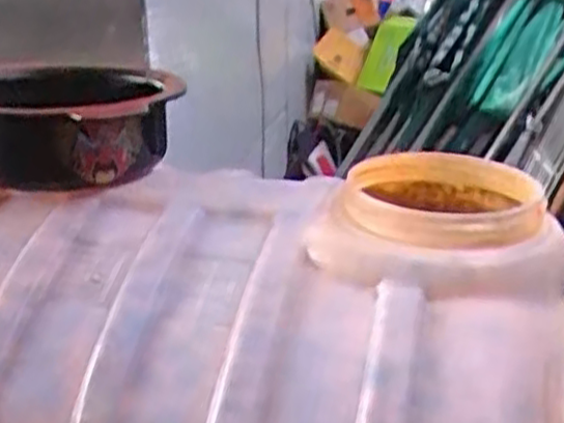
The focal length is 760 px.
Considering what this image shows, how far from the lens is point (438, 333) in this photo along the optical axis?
782mm

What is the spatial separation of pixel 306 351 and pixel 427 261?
181 millimetres

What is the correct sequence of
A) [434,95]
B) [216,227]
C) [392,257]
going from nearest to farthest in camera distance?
[392,257]
[216,227]
[434,95]

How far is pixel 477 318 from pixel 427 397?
0.320 ft

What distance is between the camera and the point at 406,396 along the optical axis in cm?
77.3

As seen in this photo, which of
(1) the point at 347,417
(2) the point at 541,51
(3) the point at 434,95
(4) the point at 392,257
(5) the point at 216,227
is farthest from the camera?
(3) the point at 434,95

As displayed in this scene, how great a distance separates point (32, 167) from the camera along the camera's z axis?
0.933m

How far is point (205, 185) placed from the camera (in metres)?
1.100

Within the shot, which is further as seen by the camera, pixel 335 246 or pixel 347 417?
pixel 335 246

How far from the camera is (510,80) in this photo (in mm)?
2193

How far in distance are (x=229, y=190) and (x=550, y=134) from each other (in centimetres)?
189.5

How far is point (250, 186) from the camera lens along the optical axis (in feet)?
3.522

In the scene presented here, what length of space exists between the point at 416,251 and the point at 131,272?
0.347 metres

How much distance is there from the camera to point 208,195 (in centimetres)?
107.1

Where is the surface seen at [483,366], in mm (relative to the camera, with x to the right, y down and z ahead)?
(202, 156, 767)

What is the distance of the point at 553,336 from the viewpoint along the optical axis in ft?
2.725

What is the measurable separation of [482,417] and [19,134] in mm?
630

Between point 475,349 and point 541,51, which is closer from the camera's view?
point 475,349

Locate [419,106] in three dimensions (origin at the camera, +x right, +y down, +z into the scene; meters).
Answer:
(0.509, -0.391, 2.831)

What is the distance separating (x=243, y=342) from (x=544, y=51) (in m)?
1.892

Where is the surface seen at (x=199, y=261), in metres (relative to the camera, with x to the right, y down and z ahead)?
(-0.103, 0.063, 0.946)

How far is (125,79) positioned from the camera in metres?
1.156

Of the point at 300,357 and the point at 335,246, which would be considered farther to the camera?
the point at 335,246
